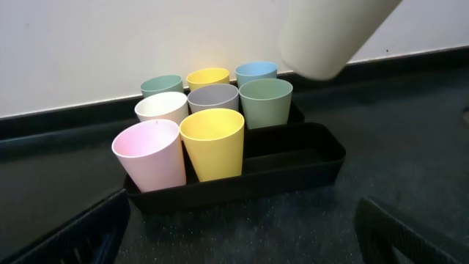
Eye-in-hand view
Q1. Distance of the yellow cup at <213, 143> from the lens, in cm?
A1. 25.1

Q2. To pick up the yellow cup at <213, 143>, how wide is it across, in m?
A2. 0.066

